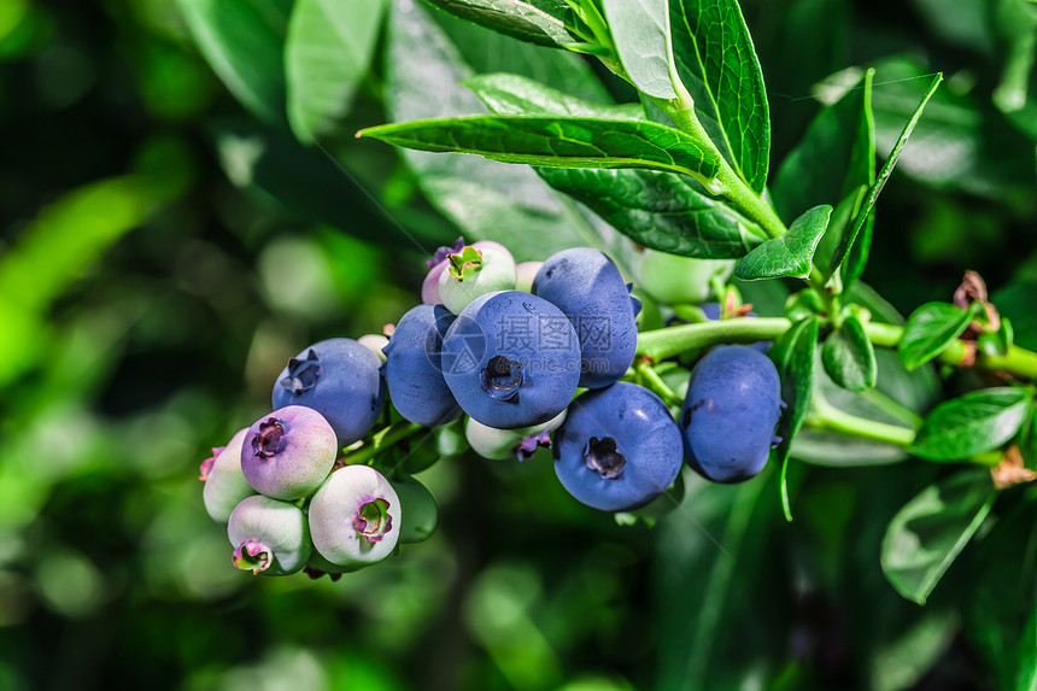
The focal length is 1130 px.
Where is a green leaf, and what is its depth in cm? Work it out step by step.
Pixel: (556, 141)
Edge pixels: (361, 130), (715, 156)
Apparent size = sqrt((715 - 361)**2 + (156 - 130)**2) = 355 px
Real size ~ 4.0 cm
Distance from the camera = focal length * real size / apparent size = 1130 * 4.0 / 355 = 12.7 cm
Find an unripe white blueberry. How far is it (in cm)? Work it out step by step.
Pixel: (355, 516)
Edge pixels: (347, 566), (362, 466)
Apparent size = sqrt((362 - 347)**2 + (566 - 466)**2) = 101 px
Real size ~ 1.2 cm
Distance from the camera = focal length * real size / apparent size = 1130 * 1.2 / 101 = 13.4 cm
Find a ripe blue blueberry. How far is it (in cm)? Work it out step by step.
Pixel: (511, 359)
Edge pixels: (457, 320), (568, 402)
Apparent size = sqrt((568 - 457)**2 + (402 - 320)**2) = 138 px
Real size ~ 1.6 cm
Distance from the camera = focal length * real size / apparent size = 1130 * 1.6 / 138 = 13.1 cm
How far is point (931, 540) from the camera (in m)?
0.187
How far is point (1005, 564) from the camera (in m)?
0.194
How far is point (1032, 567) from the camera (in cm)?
18.9
